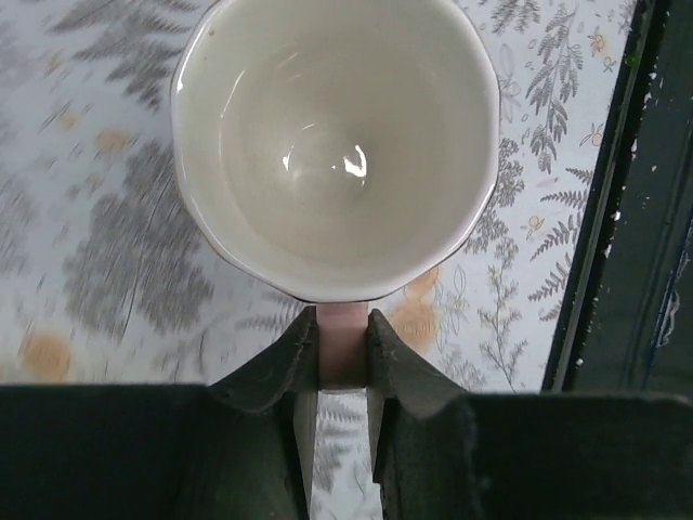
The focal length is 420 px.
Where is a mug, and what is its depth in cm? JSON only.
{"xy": [336, 121], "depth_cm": 13.3}
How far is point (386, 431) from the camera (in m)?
0.077
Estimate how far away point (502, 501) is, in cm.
3.0
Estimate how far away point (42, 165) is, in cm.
24.9
